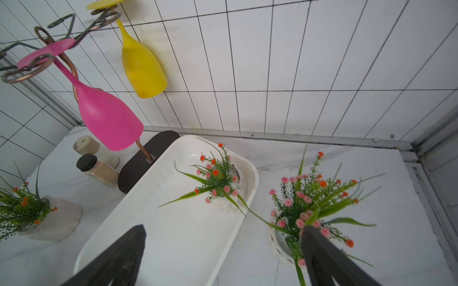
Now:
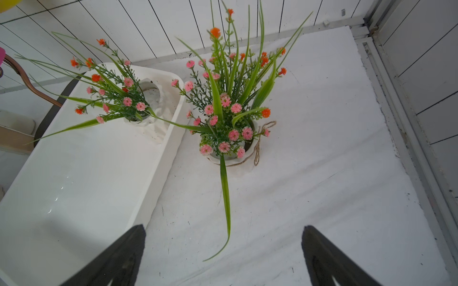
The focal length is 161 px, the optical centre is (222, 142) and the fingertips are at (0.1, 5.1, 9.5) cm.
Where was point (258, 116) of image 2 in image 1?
[340, 242]
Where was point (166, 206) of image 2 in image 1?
[223, 277]
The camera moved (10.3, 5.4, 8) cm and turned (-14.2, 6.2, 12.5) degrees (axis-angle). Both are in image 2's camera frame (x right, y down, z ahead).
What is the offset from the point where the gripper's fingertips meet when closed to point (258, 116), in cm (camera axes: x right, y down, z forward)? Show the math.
In image 1: (340, 242)
Lens distortion: small
With the camera's turn undone = (340, 242) rotated by (14.2, -6.2, -12.5) degrees = (318, 168)
Shift in x = 318 - 258 = 60 px
Pixels from centre = 318 - 222 = 96 px
Depth = (focal length * move right - pixels from centre * move ahead) / shift = (161 * 10.3 - 96 * 8) / 60 = (1658.3 - 768) / 60 = 890.3 / 60 = 14.8 cm
Right of the camera ~ 3.3 cm
Down from the camera ~ -2.2 cm
Offset = (right, down, depth) - fingertips = (3.3, -2.2, 14.8) - (0.1, 5.1, 9.5) = (3.2, -7.3, 5.3) cm
Between the fingers? no
